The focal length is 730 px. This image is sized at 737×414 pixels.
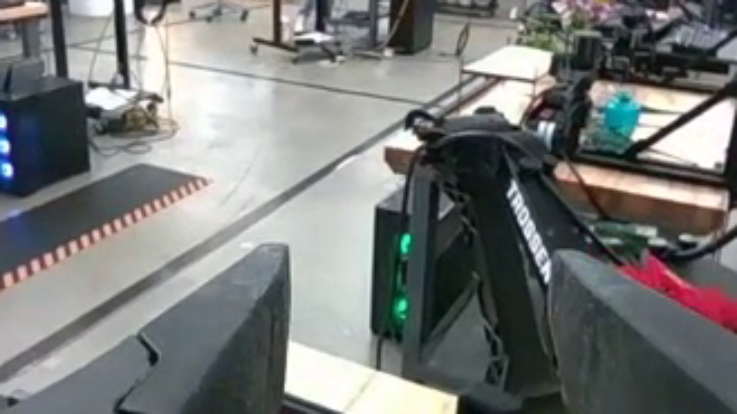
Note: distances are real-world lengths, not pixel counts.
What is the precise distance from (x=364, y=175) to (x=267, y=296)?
3682 millimetres

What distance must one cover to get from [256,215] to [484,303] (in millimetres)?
2657

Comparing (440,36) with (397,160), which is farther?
(440,36)

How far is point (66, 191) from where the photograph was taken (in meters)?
3.454

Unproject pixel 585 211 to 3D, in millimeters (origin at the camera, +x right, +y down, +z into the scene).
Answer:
(481, 8, 1614)

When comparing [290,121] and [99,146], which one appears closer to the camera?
[99,146]

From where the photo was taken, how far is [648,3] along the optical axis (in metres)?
2.839

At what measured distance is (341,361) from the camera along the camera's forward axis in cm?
93.5

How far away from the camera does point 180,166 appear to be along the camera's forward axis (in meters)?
3.772

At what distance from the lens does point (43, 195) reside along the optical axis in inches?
133.66

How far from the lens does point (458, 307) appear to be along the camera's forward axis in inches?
87.15

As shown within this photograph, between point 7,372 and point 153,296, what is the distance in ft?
1.812

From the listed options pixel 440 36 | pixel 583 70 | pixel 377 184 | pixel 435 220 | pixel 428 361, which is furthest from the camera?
pixel 440 36

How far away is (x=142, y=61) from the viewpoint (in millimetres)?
5272

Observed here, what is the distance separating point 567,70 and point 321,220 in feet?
5.812

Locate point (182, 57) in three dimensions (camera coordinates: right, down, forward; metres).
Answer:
(-1.493, -1.207, 5.756)

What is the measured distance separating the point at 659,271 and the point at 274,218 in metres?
2.844

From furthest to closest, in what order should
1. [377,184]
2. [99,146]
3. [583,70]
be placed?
[99,146] > [377,184] > [583,70]

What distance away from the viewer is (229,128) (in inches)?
171.58

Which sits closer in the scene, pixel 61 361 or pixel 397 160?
pixel 397 160

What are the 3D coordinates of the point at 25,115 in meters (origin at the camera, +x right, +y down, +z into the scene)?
(-1.596, -0.429, 3.339)

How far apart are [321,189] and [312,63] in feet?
8.091

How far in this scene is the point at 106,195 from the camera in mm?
3417
